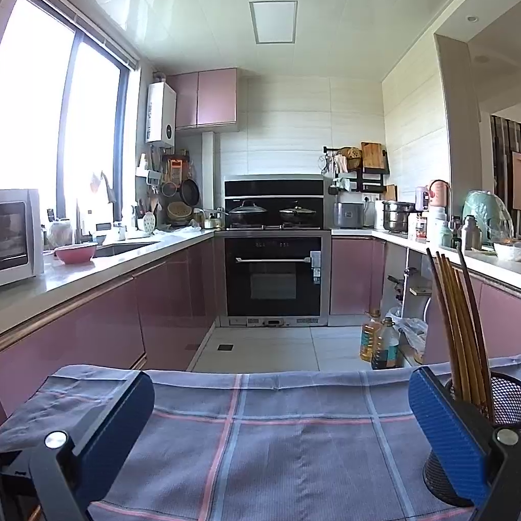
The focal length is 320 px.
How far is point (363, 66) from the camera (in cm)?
230.3
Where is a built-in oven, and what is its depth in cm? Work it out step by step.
Position in the image: (276, 273)
Edges: (225, 277), (328, 279)
Apparent span = sqrt((328 - 225)**2 + (279 - 277)**2) = 103 px
True span ~ 82.1 cm
Distance from the camera = focal length * true span / apparent span = 320 * 82.1 / 103 = 255.1 cm
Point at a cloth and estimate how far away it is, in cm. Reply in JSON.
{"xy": [259, 491], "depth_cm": 23.3}
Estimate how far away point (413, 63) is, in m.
1.837
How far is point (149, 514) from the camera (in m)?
0.192
